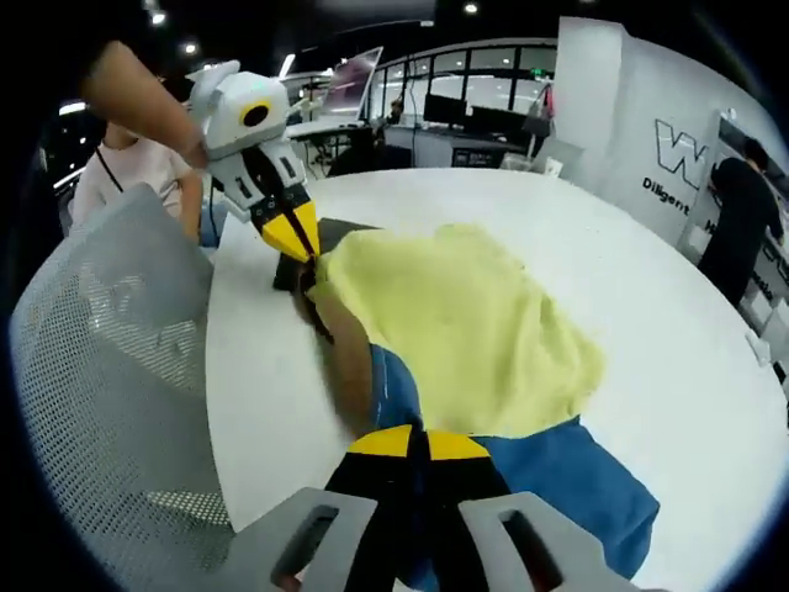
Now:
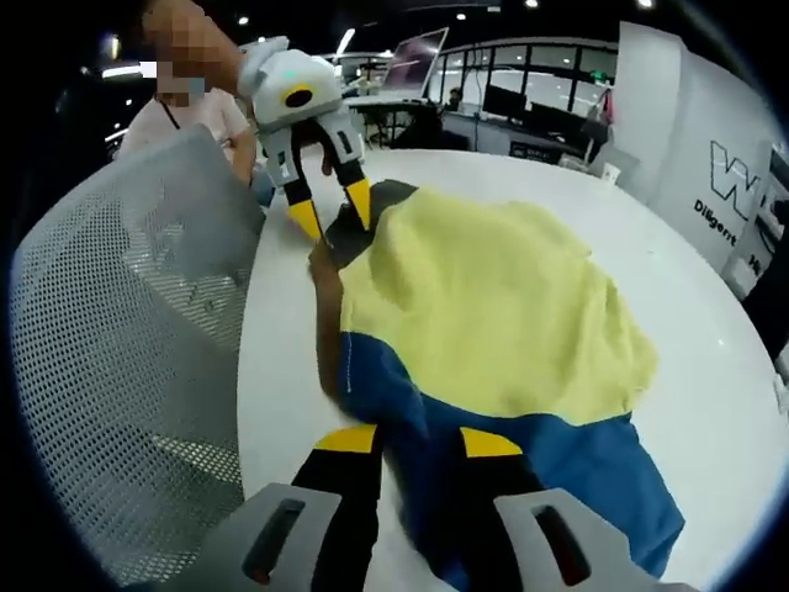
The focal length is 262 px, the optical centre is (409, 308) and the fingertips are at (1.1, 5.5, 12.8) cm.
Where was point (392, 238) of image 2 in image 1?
[333, 281]
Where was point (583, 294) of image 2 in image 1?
[517, 313]
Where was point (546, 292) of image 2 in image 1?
[481, 319]
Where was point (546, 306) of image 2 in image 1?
[482, 332]
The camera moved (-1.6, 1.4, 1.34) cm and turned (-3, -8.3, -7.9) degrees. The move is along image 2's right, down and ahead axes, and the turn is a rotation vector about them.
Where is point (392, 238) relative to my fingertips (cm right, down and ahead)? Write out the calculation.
Match in image 1: (333, 281)
Lens distortion: small
Corrected for the turn = (333, 281) rotated by (3, 8.3, 7.9) degrees = (377, 261)
Disparity in y = 261 − 238 = 23 px
Pixels from centre = 261 − 308 = -47 px
Depth = (focal length × move down − pixels from centre × move ahead) / disparity = (262 × 1.4 − (-47) × 1.34) / 23 = (366.8 − (-62.98)) / 23 = 429.78 / 23 = 18.7 cm
Right of the camera ≈ -1.2 cm
Down from the camera ≈ -5.2 cm
From the fingertips = (right, down, depth) − fingertips = (-1.2, -5.2, 18.7) − (1.1, 5.5, 12.8) = (-2.3, -10.7, 5.9) cm
Would the fingertips close on that exact spot? no
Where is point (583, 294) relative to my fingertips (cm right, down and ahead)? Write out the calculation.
Match in image 1: (517, 313)
Lens distortion: too large to triangulate
Depth ≈ 17.9 cm
Right of the camera ≈ 14.2 cm
Down from the camera ≈ -1.2 cm
From the fingertips = (right, down, depth) − fingertips = (14.2, -1.2, 17.9) − (1.1, 5.5, 12.8) = (13.1, -6.7, 5.1) cm
Would the fingertips close on that exact spot? no
